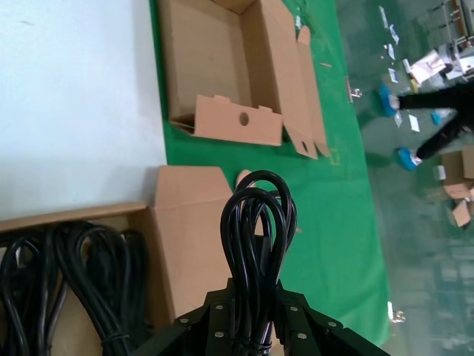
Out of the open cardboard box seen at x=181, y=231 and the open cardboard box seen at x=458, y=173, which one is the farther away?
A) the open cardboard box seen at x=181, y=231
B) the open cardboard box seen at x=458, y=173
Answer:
B) the open cardboard box seen at x=458, y=173
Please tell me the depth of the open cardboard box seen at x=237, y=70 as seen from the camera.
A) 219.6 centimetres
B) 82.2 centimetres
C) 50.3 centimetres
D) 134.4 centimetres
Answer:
C) 50.3 centimetres
